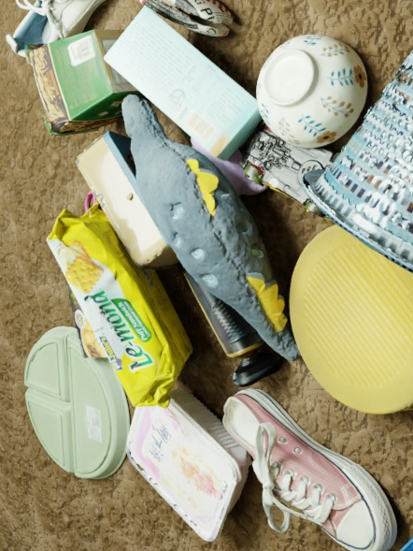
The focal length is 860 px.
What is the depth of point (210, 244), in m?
0.881
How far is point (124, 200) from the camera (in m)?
0.996
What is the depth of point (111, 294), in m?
0.981
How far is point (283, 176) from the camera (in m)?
0.862
